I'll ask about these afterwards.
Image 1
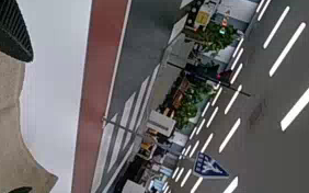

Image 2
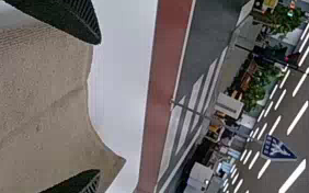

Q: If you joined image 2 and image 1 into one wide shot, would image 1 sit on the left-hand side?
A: no
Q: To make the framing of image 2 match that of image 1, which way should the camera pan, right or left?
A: right
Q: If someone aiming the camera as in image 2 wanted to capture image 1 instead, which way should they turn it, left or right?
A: right
